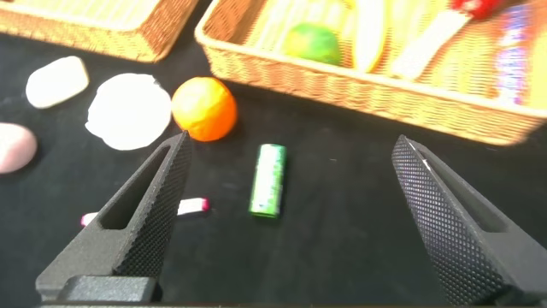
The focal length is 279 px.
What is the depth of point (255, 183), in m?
0.31
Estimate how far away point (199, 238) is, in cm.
31.3
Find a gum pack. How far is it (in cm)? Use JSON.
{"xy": [267, 179], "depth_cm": 31.0}
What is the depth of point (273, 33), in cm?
41.6
